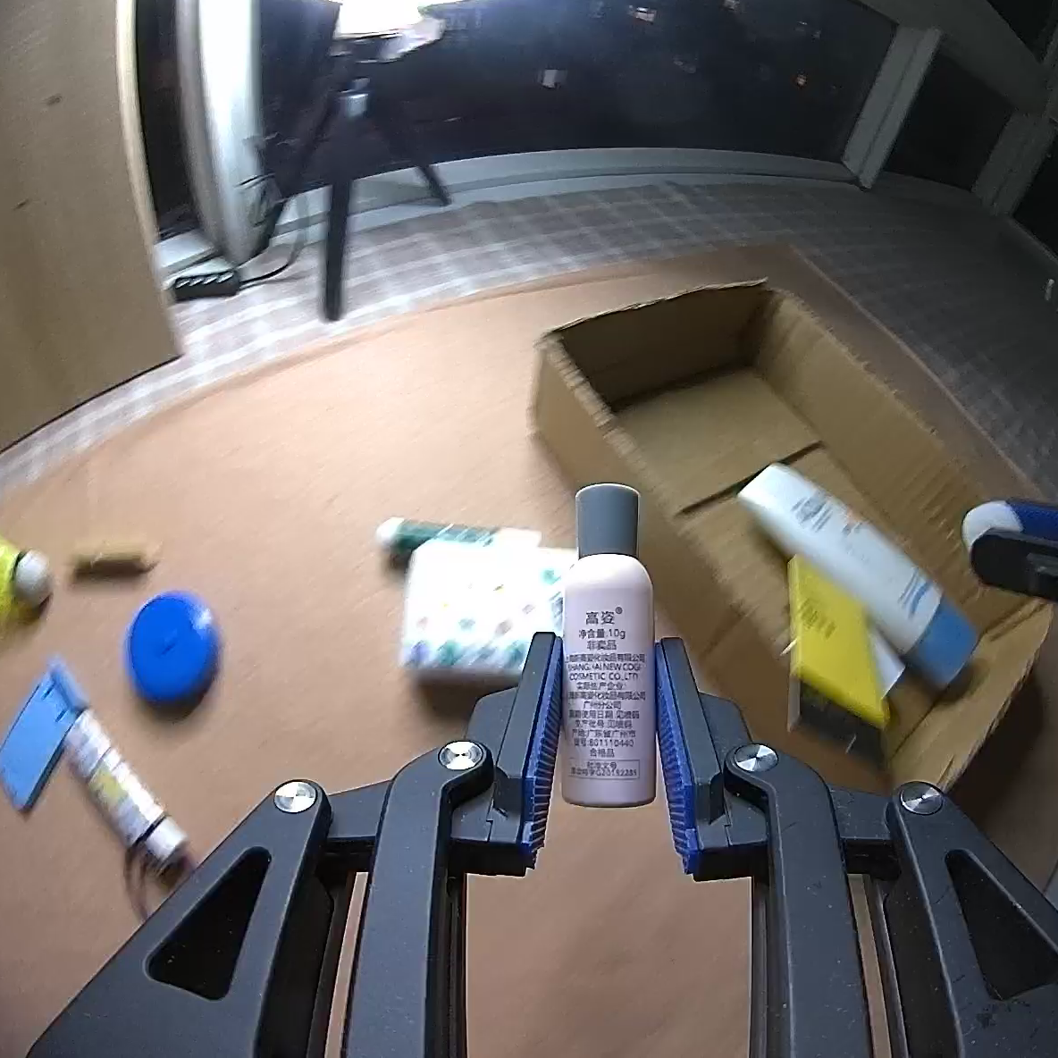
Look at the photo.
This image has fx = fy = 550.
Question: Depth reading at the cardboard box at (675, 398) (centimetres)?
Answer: 32.3 cm

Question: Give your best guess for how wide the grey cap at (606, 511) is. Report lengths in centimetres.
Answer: 1.4 cm

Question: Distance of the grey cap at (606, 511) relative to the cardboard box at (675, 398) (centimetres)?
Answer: 21.3 cm

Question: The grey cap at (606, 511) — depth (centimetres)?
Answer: 12.4 cm

